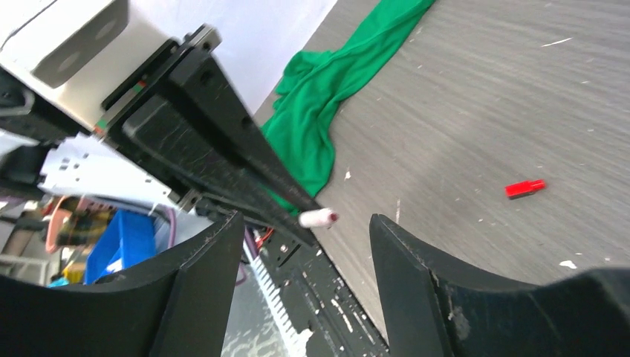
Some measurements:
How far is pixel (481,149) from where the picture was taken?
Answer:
36.7 centimetres
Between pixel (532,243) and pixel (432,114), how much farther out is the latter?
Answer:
11.7 centimetres
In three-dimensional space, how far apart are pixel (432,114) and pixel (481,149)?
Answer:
8.4 centimetres
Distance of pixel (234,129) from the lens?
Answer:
16.9 centimetres
